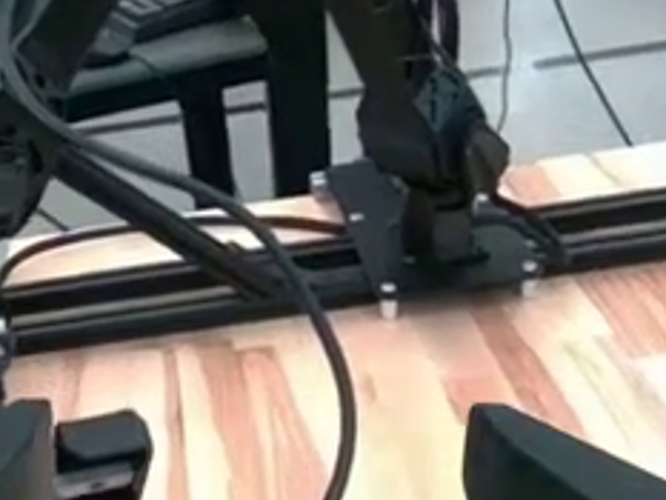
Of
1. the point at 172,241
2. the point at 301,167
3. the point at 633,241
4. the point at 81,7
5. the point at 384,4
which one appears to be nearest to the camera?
the point at 81,7

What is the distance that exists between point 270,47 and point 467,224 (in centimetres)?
44.2

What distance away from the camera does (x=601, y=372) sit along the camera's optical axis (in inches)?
25.91

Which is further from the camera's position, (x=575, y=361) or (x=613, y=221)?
(x=613, y=221)

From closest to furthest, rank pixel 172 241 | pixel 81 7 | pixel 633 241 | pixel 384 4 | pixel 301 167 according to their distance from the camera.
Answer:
pixel 81 7 → pixel 384 4 → pixel 172 241 → pixel 633 241 → pixel 301 167

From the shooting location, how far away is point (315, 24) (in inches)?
42.53

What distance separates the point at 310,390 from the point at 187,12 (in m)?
0.589

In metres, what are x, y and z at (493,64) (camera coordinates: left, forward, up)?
(-0.513, 3.232, 0.615)

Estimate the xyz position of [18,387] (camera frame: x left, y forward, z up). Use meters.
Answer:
(0.233, 0.660, -0.102)

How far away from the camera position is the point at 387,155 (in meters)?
0.689

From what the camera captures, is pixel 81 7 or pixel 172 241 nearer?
pixel 81 7

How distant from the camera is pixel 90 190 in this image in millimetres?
625

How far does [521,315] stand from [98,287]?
1.073 feet

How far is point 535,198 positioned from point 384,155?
0.208m

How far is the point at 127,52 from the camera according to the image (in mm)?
1027

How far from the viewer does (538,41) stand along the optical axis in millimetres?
3376

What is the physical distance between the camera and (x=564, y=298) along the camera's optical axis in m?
0.731

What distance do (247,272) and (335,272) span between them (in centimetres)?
7.6

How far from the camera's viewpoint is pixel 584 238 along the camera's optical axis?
769 mm

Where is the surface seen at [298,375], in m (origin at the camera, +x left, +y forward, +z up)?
(0.026, 0.666, -0.090)

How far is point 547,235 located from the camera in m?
0.751

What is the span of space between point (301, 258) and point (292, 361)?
0.347 ft

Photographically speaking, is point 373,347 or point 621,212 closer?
point 373,347
